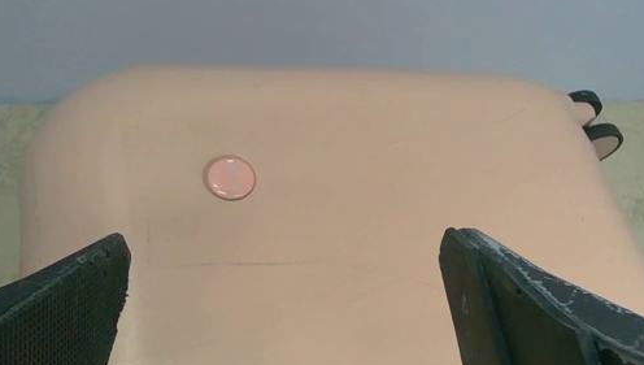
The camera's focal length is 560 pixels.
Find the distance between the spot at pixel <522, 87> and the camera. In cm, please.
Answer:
40.7 centimetres
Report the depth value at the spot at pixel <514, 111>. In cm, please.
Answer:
39.0 centimetres
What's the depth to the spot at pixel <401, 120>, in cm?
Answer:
35.4 centimetres
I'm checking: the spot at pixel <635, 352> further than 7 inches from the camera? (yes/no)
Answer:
no
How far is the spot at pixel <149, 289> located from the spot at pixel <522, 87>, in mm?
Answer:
294 millimetres
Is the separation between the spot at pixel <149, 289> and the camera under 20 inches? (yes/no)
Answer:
yes
